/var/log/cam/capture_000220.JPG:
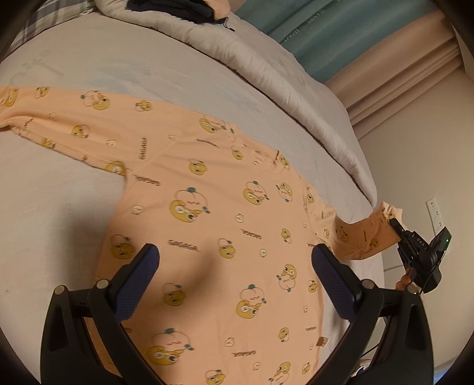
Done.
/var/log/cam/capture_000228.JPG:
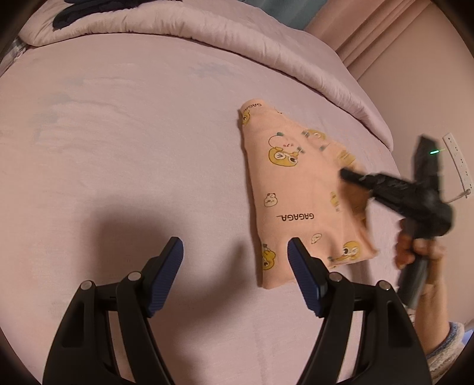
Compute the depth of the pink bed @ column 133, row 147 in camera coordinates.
154 mm

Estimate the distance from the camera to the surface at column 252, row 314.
134 mm

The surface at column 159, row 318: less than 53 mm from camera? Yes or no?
No

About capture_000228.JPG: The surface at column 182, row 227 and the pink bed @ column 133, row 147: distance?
93 mm

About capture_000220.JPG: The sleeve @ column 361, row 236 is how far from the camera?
336 mm

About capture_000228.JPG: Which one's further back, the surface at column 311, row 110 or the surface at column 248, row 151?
The surface at column 311, row 110

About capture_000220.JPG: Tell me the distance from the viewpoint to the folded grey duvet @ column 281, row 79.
458 mm

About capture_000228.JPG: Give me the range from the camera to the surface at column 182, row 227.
147 mm

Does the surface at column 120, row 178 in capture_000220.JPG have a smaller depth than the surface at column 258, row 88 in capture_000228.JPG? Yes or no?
Yes

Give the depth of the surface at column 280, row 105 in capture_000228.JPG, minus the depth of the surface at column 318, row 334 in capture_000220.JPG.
88 mm

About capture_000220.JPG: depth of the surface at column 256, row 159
306 mm

